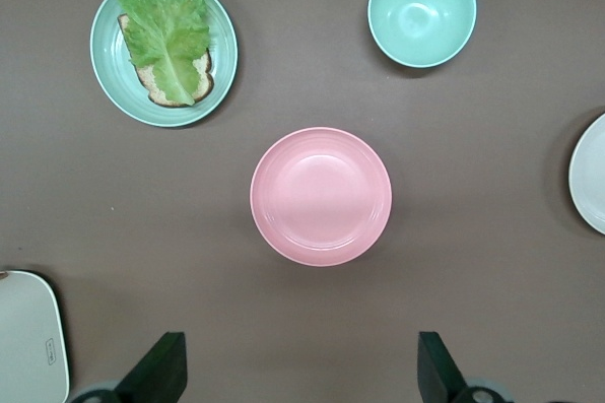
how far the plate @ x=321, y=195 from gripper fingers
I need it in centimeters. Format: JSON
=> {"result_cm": 41.4}
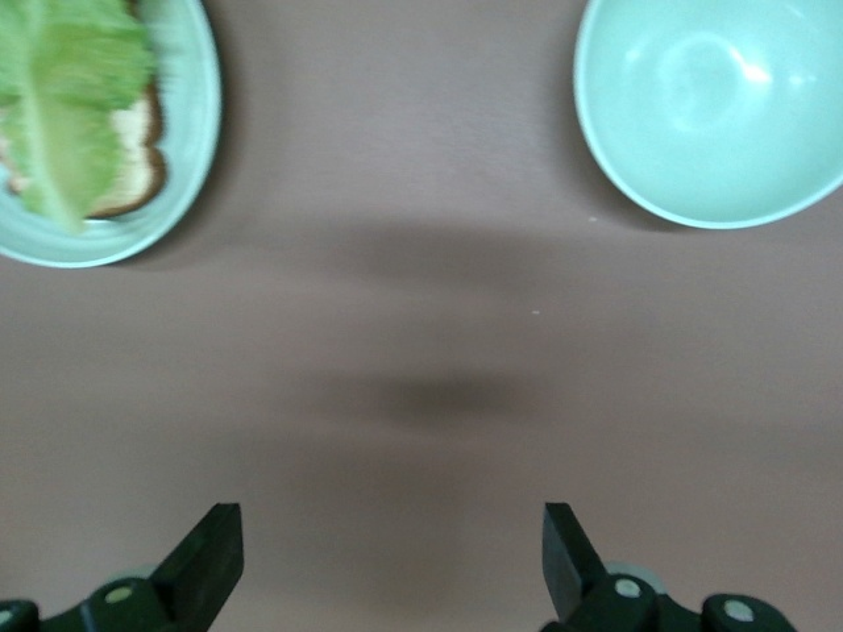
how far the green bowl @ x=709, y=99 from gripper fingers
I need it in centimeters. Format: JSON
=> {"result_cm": 24.8}
